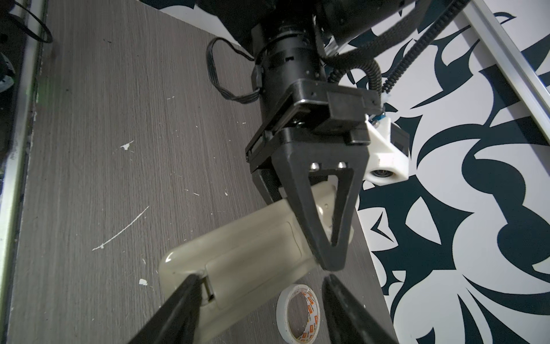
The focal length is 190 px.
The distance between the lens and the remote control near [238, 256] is 108 mm.
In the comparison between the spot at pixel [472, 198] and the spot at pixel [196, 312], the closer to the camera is the spot at pixel [196, 312].
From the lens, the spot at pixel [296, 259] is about 121 mm away.
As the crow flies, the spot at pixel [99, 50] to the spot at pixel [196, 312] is 444 mm.
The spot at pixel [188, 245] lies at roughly 105 mm from the camera.
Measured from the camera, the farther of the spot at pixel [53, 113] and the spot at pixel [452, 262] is the spot at pixel [452, 262].
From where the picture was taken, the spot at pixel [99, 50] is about 333 mm away.
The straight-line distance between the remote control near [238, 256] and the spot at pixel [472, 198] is 610 mm.
